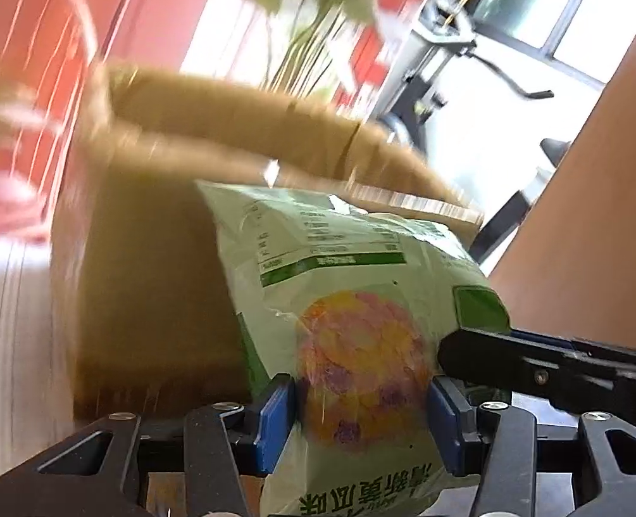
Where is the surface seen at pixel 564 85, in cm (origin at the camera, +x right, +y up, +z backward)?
(73.0, 53.0, -121.6)

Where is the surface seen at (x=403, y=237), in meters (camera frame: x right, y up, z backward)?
(0.029, 0.007, -0.160)

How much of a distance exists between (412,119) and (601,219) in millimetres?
896

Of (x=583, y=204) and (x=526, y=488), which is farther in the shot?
(x=583, y=204)

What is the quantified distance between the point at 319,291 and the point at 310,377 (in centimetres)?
2.7

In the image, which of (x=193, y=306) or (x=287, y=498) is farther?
(x=193, y=306)

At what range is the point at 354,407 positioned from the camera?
0.133 metres

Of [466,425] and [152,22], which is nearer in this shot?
[466,425]

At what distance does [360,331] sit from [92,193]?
156 millimetres

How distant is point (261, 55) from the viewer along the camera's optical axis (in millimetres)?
612

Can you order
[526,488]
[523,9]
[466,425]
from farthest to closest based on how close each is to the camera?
1. [523,9]
2. [466,425]
3. [526,488]

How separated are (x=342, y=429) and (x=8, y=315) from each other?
0.355 metres

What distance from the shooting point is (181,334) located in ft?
0.921

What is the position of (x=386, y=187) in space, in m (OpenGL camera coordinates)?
(0.065, 0.069, -0.447)

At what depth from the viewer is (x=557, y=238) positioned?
65.3cm

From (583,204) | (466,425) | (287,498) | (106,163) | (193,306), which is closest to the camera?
(466,425)

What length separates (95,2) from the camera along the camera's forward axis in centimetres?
42.2

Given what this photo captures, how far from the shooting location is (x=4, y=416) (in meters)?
0.272

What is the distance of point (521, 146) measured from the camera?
52.56 inches

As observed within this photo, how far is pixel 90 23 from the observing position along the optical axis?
43.4 cm

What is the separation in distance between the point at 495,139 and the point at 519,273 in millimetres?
866

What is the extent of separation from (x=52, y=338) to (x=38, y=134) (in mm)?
265

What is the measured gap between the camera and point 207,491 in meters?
0.068
